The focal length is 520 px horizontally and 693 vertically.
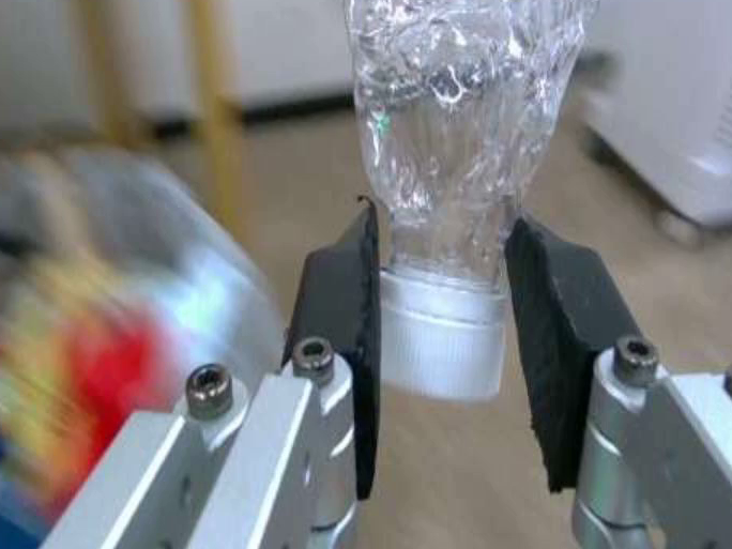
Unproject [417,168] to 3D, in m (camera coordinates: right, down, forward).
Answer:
(0.013, -0.019, 0.125)

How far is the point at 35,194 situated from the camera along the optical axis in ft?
0.997

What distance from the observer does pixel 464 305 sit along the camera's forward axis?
12.6 cm

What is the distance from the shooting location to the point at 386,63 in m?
0.121

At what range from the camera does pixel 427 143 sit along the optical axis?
0.404 feet

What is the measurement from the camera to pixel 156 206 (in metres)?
0.299

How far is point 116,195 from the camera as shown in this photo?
30.2 centimetres

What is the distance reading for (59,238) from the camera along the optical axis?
294 millimetres

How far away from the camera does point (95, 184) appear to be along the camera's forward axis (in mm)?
306

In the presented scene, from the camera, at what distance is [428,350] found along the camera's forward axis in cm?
12.5
